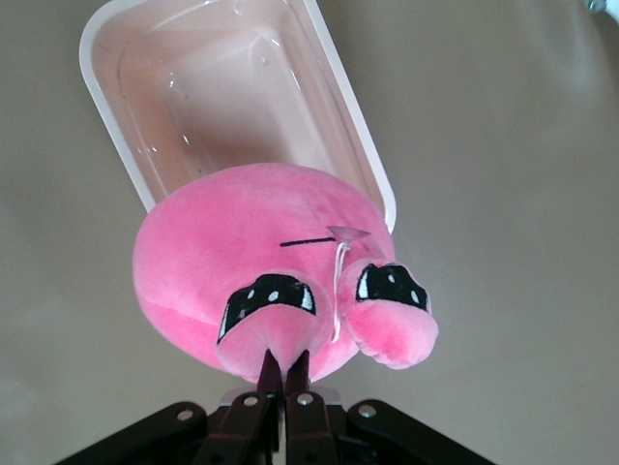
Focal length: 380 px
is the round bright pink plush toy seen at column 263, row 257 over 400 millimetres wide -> no
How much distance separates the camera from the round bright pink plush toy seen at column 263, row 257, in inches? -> 8.3 inches
